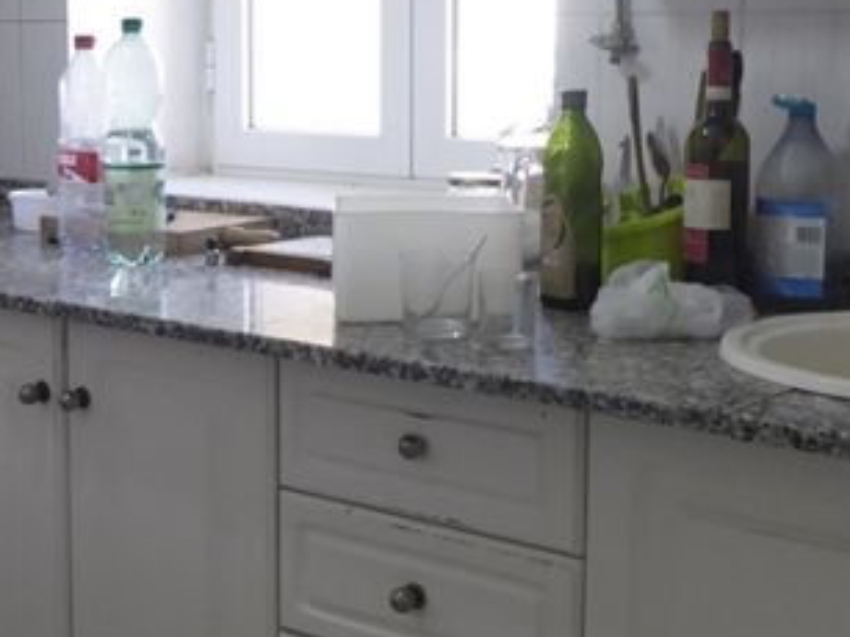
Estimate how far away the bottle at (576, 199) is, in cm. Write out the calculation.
Endpoints: (575, 89), (570, 309)
Real size ≈ 27.7 cm
Size in the image = √((575 - 570)² + (309 - 89)²) = 220 px
Focal length ≈ 1630 px
Distance = focal length × real size / size in the image = 1630 × 27.7 / 220 = 205.2 cm
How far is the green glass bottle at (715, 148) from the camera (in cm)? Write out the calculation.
Endpoints: (717, 10), (715, 284)
Real size ≈ 33.1 cm
Size in the image = √((717 - 715)² + (284 - 10)²) = 274 px
Distance = focal length × real size / size in the image = 1630 × 33.1 / 274 = 196.9 cm
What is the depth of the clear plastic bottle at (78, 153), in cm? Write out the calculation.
Endpoints: (81, 34), (77, 247)
Real size ≈ 34.6 cm
Size in the image = √((81 - 77)² + (247 - 34)²) = 213 px
Distance = focal length × real size / size in the image = 1630 × 34.6 / 213 = 264.8 cm
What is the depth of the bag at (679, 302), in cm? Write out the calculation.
Endpoints: (589, 311), (754, 311)
Real size ≈ 17.8 cm
Size in the image = 754 - 589 = 165 px
Distance = focal length × real size / size in the image = 1630 × 17.8 / 165 = 175.8 cm
